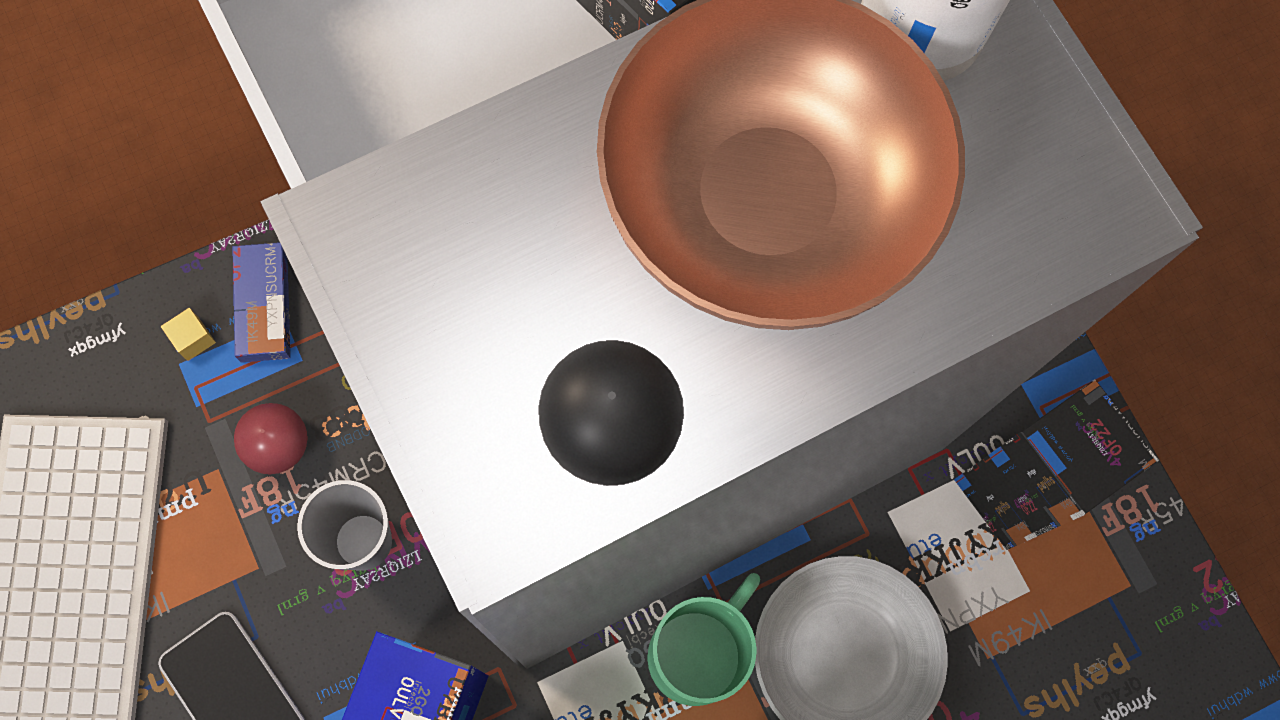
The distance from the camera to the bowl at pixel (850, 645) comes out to 110.8 centimetres.
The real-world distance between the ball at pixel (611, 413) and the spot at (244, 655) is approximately 63.4 centimetres.
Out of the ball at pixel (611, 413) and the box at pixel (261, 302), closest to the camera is the ball.
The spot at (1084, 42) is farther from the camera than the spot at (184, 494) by 92.0 centimetres.
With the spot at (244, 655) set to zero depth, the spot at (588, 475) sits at -50.2 centimetres.
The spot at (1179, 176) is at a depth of 199.6 centimetres.
